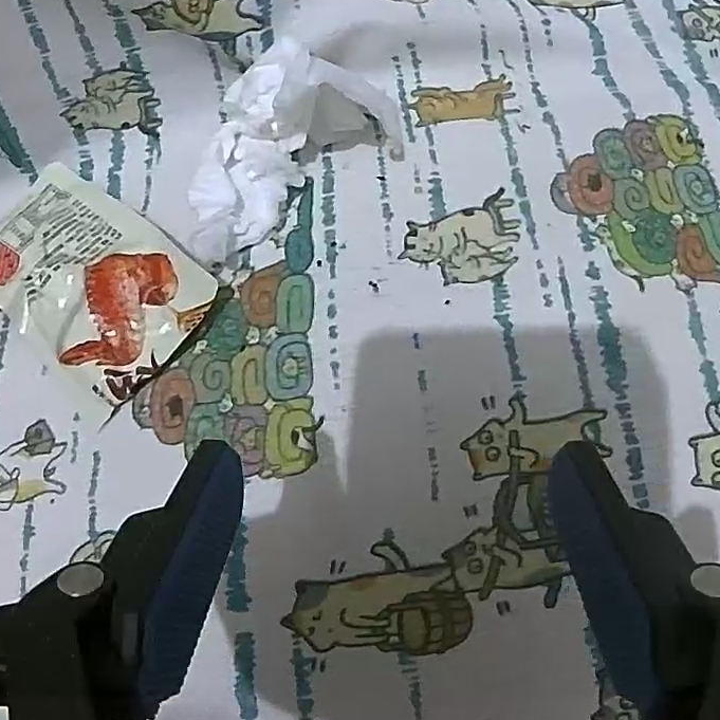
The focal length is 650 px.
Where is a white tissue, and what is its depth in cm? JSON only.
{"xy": [290, 104], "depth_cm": 22.4}
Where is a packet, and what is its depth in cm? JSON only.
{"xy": [84, 275], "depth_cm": 21.7}
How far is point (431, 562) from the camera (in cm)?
17.2
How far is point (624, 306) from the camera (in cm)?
20.5
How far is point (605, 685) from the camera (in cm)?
14.8
